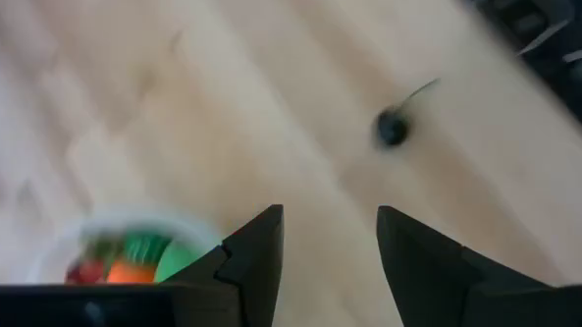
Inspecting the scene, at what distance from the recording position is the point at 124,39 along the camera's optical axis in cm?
33.7

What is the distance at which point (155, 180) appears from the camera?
30.2 cm

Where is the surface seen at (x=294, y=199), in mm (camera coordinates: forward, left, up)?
(268, -4, -31)

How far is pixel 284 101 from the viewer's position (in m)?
0.282

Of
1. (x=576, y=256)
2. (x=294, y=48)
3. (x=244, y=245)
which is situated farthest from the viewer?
(x=294, y=48)

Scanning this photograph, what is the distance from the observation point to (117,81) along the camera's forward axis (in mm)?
331

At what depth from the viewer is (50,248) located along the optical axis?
0.323 metres

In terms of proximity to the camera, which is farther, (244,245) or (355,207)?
(355,207)

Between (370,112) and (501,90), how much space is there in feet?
0.329

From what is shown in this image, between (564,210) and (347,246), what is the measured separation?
0.517 ft

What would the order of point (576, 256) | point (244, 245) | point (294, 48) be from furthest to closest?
point (294, 48) > point (576, 256) > point (244, 245)

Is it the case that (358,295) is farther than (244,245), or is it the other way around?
(358,295)

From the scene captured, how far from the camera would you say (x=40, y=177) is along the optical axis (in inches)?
13.34

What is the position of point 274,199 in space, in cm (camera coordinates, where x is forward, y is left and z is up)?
(27.3, 1.4, -3.1)

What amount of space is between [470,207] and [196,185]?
0.229 metres

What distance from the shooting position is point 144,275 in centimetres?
23.2

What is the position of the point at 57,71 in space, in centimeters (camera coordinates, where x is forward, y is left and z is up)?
(35.4, 25.6, 10.1)

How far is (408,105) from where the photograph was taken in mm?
255

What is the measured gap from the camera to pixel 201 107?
0.302m

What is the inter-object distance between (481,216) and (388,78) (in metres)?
0.130

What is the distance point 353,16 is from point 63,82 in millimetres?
313

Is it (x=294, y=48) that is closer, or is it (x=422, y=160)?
(x=422, y=160)

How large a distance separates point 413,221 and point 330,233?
0.565 feet
